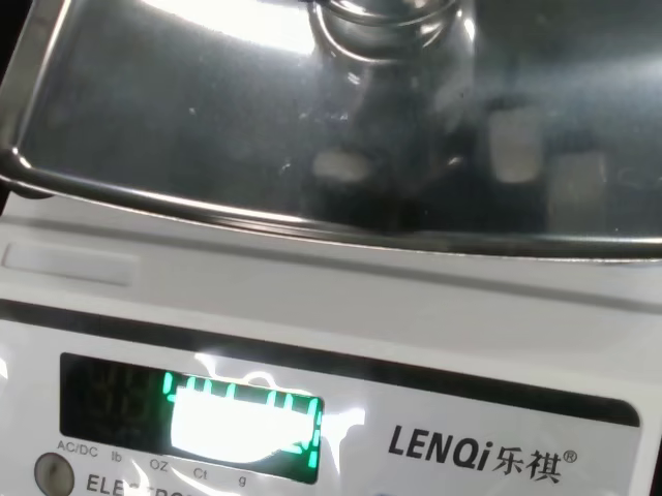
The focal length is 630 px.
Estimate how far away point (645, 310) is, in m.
0.158
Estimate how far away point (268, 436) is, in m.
0.169
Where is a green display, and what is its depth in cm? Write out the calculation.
Position in the image: (116, 403)
Opposite edges: (61, 391), (320, 441)
Span in the image = √((320 - 61)² + (441 - 391)²) = 264 px
Real span ≈ 7.5 cm
Depth = focal length · real span / span in the image = 630 · 7.5 / 264 = 17.9 cm
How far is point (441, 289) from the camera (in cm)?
16.6
